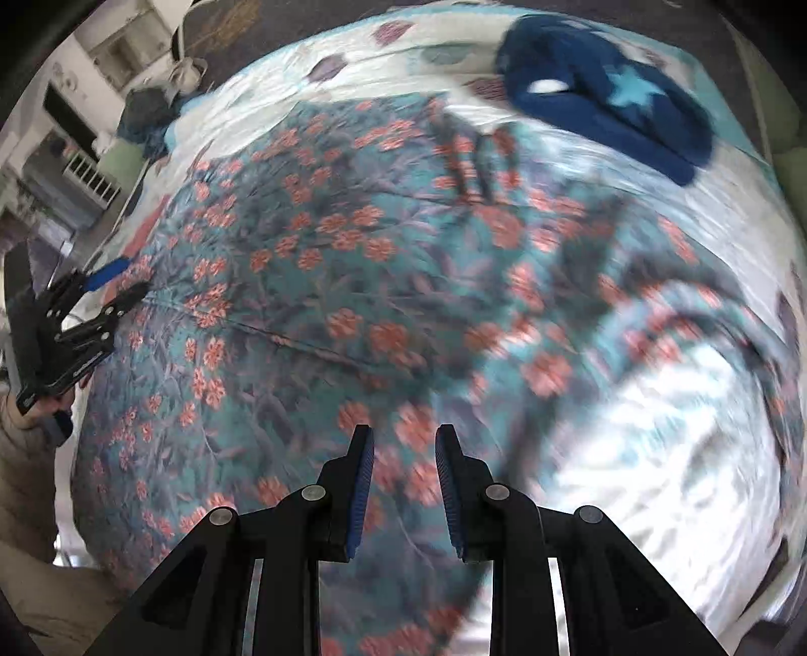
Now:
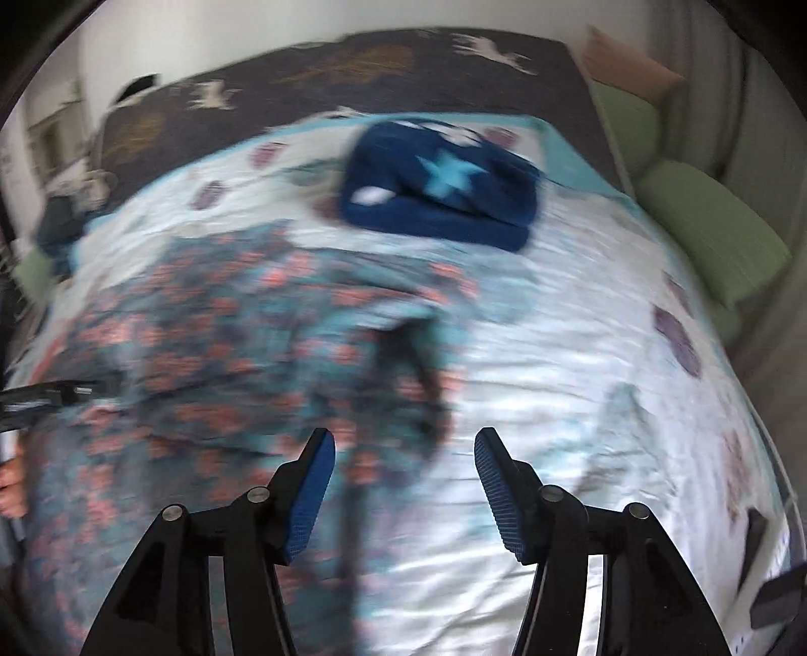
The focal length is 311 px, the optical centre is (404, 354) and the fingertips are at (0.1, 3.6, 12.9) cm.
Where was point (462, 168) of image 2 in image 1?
[644, 88]
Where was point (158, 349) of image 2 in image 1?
[291, 215]
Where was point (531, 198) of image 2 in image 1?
[707, 141]
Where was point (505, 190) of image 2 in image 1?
[683, 124]
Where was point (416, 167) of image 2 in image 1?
[599, 73]
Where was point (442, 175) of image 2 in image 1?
[625, 88]
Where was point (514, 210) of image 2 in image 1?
[688, 145]
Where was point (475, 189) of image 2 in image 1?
[655, 114]
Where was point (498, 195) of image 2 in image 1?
[677, 127]
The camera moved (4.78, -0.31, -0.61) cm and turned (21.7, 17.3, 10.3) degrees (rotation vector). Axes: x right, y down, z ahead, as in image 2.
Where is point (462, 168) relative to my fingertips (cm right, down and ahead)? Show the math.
Same point in image 1: (644, 88)
Lens distortion: too large to triangulate
Depth by eye ≈ 23.0 cm
Right of the camera ≈ 4.9 cm
Down from the camera ≈ -15.9 cm
Offset = (right, down, depth) - fingertips = (4.9, -15.9, 23.0) - (0.1, 3.6, 12.9) = (4.8, -19.5, 10.1) cm
Between the fingers? no
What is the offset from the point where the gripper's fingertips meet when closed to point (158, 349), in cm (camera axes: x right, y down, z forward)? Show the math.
Same point in image 1: (291, 215)
Lens distortion: too large to triangulate
Depth by eye ≈ 19.9 cm
Right of the camera ≈ -20.6 cm
Down from the camera ≈ -0.4 cm
Offset = (right, down, depth) - fingertips = (-20.6, -0.4, 19.9) - (0.1, 3.6, 12.9) = (-20.7, -4.0, 7.0) cm
Between the fingers? no
